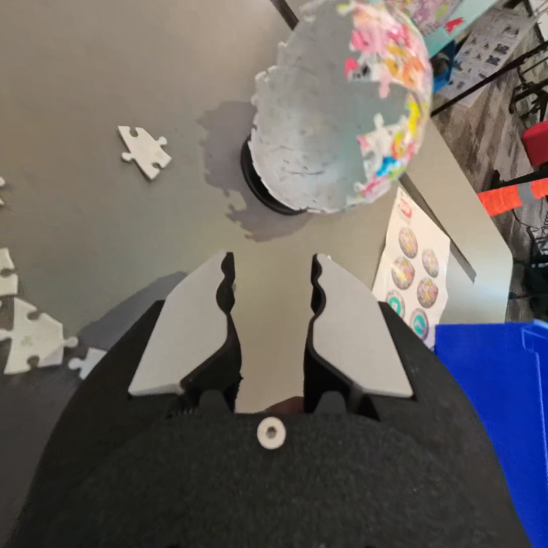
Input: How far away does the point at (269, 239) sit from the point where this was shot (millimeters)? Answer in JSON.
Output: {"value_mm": 219}
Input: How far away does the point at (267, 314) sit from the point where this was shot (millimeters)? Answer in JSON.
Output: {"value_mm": 209}
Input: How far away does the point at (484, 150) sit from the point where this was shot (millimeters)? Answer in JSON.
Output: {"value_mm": 2277}
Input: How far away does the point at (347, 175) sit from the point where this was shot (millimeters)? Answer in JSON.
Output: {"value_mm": 142}
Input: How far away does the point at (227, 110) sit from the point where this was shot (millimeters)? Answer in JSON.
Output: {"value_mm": 212}
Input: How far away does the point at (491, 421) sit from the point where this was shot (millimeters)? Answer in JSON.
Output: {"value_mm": 255}
